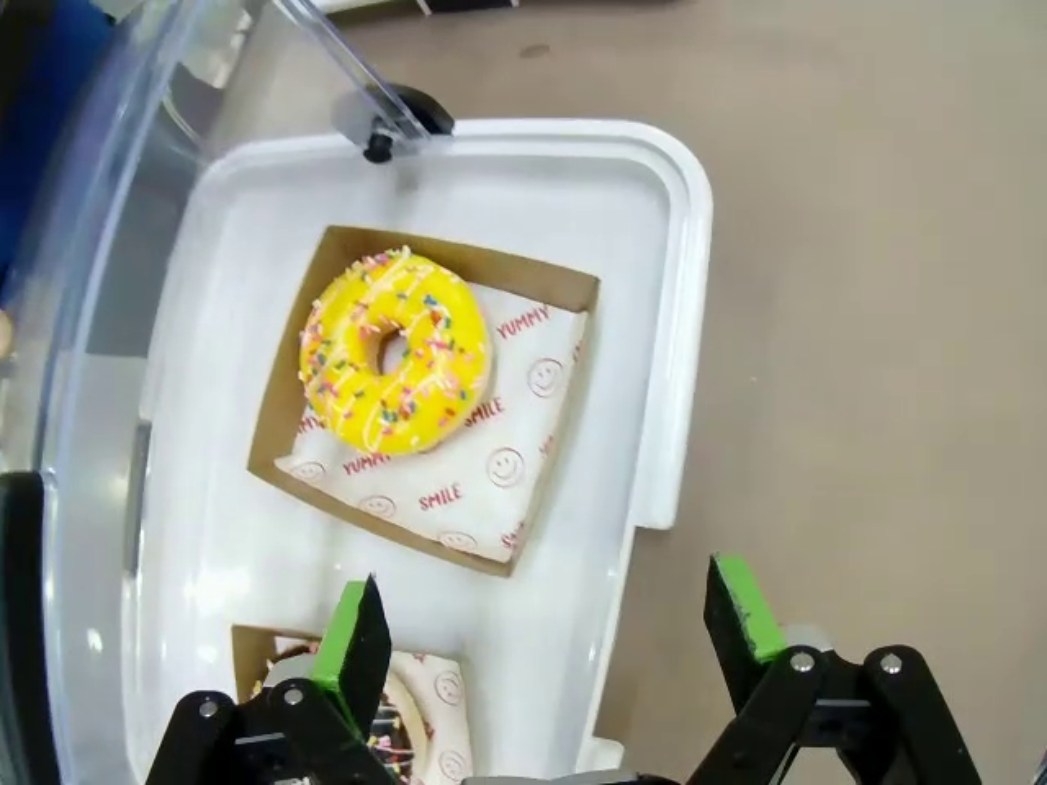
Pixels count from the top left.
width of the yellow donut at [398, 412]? Around 8.9 centimeters across.
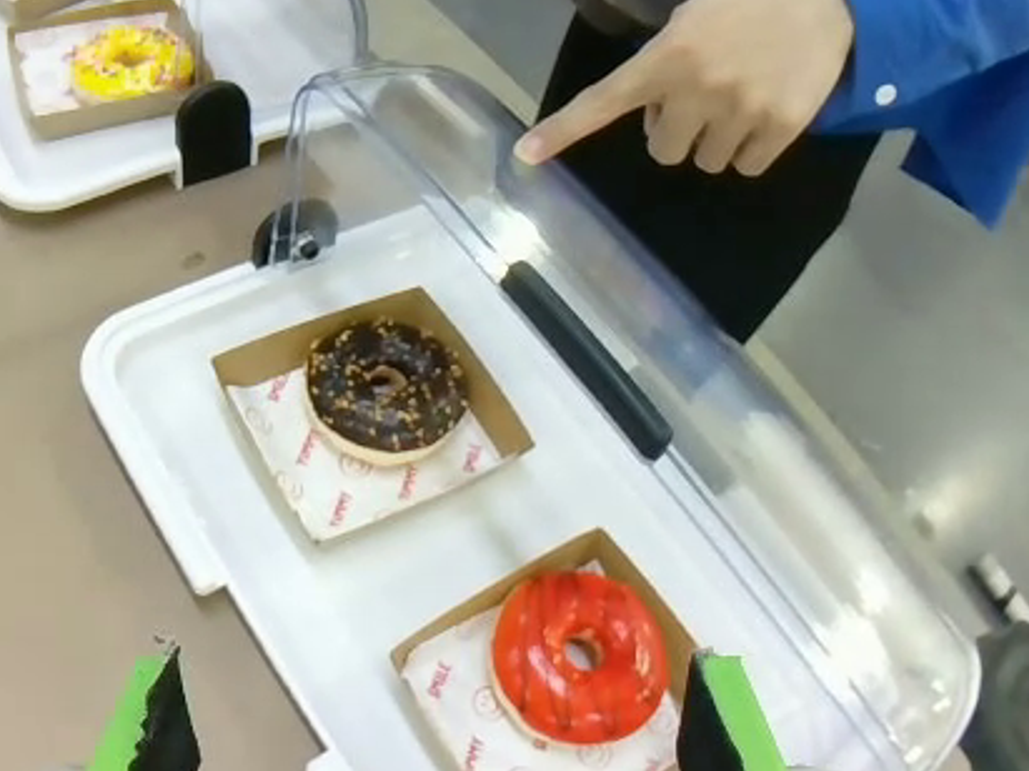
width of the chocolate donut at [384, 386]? Around 9.0 centimeters across.
